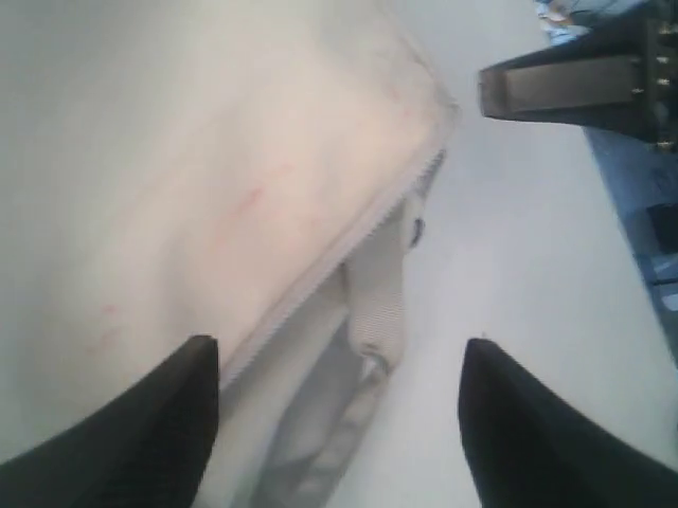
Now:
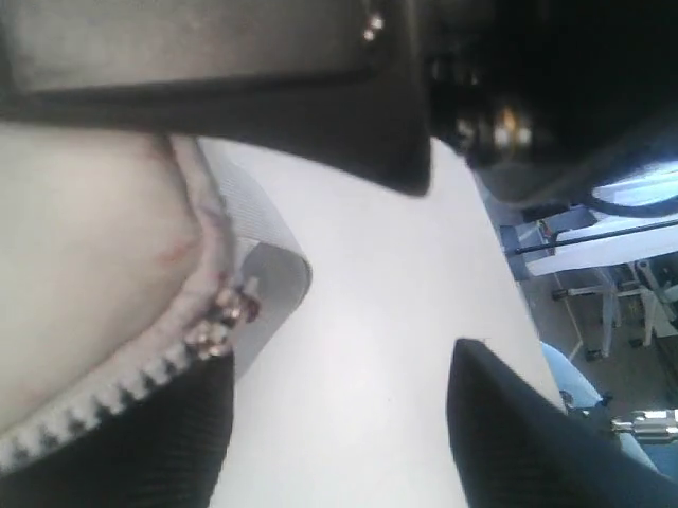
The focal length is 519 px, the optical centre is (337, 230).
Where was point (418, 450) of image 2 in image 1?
hidden
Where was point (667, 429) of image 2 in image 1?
out of view
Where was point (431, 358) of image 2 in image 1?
[567, 335]
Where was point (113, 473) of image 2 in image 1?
on the gripper
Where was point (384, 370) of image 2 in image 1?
[529, 335]
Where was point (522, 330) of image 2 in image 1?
[648, 332]
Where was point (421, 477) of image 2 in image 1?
hidden
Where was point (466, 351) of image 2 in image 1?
on the gripper
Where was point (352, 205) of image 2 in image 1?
[510, 212]
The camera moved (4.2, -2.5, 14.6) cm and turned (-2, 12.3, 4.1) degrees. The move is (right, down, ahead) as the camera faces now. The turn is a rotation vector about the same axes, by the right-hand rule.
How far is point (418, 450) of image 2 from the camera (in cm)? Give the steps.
Match in image 1: hidden, so can't triangulate
Depth by eye ~ 34.3 cm
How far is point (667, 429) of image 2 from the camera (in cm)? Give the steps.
Match in image 1: out of view, so can't triangulate
Depth by eye ~ 46.6 cm
